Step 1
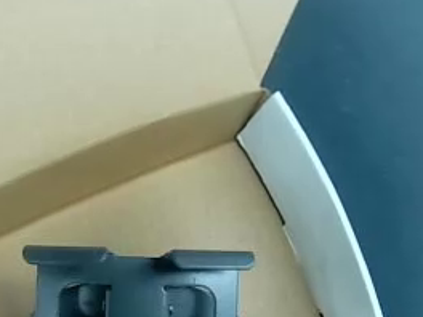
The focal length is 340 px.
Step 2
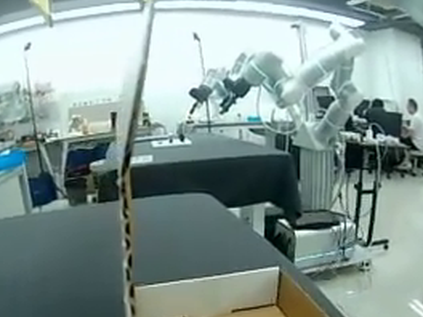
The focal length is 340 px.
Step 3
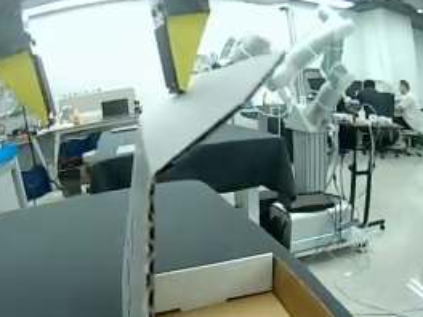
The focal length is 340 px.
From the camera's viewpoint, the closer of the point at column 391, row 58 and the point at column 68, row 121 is the point at column 68, row 121.
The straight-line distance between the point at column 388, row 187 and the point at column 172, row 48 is 351 centimeters.
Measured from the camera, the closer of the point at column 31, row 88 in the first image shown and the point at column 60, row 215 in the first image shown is the point at column 31, row 88 in the first image shown.
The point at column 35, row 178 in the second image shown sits 378 centimeters from the camera.
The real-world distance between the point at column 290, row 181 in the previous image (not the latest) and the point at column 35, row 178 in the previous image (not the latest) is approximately 347 centimeters.
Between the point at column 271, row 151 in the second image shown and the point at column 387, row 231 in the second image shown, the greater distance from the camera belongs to the point at column 387, row 231 in the second image shown.
